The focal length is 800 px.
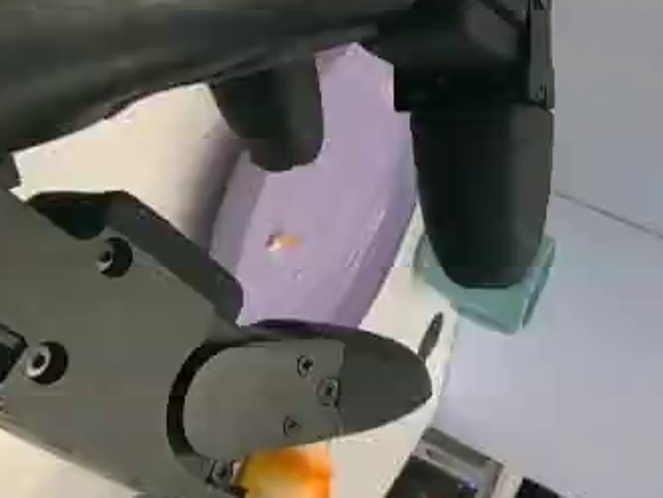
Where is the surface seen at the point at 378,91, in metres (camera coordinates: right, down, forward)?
(0.024, -0.081, 0.402)

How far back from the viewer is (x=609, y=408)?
74.9 centimetres

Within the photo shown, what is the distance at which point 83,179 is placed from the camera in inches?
10.53

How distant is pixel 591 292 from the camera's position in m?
0.703

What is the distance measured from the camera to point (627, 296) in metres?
0.683

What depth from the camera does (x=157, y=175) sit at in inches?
11.95

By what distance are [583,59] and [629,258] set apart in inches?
7.11

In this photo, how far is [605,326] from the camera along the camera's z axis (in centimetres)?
71.1

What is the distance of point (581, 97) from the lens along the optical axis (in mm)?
623

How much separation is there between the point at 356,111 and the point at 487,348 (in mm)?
470

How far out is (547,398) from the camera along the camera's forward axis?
0.789 metres

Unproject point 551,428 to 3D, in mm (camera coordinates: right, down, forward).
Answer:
(226, 186, 804)

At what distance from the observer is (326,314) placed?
462mm

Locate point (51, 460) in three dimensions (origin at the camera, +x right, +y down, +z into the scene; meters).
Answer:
(-0.103, 0.079, 0.315)
